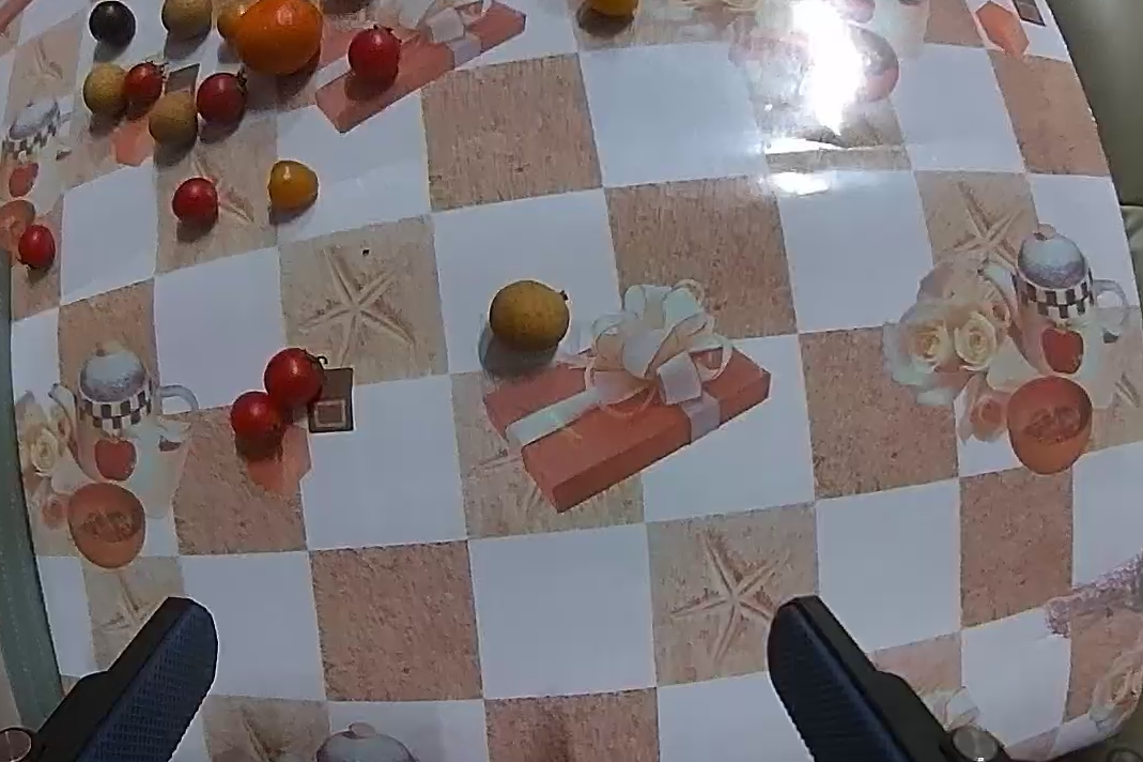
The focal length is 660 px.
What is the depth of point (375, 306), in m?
0.250
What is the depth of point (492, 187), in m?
0.242
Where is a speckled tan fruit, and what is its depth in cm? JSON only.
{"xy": [187, 8], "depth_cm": 24.5}
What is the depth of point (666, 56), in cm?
23.2
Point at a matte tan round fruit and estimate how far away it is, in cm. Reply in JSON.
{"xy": [526, 317], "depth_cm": 21.9}
